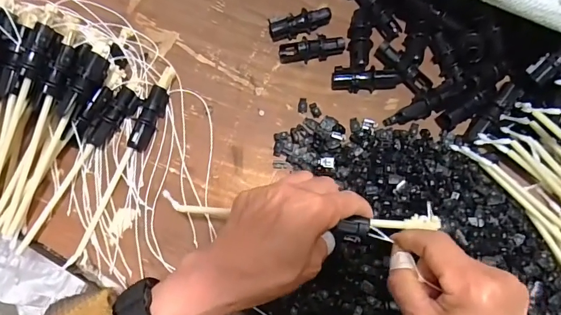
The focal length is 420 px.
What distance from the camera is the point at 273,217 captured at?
0.276 metres

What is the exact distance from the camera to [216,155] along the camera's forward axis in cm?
42.5

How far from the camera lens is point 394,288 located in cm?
27.9

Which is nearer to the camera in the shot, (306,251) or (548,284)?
(306,251)

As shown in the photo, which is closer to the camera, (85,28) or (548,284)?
(548,284)

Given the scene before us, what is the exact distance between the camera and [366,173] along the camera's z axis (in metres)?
0.402

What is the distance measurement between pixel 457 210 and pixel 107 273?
32.0 cm

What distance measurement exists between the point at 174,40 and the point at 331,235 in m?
0.283

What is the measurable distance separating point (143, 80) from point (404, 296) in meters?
0.329

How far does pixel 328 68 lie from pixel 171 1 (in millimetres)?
193

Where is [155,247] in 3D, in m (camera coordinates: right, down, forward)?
(-0.116, 0.084, 0.394)

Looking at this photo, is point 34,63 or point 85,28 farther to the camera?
point 85,28

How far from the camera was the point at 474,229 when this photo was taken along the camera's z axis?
36.8 centimetres

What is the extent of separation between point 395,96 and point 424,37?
68 millimetres

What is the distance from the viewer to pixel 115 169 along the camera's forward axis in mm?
415

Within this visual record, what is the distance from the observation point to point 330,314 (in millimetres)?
371

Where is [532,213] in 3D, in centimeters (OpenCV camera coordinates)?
(23.6, 5.3, 39.7)

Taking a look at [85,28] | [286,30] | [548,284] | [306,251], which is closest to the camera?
[306,251]

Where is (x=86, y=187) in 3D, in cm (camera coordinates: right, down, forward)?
(-18.9, 2.9, 41.3)

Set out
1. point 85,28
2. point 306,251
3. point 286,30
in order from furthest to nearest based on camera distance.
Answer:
1. point 286,30
2. point 85,28
3. point 306,251

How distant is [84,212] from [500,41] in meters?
0.431

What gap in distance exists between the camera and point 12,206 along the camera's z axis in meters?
0.387

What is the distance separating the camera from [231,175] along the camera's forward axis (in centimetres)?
41.8
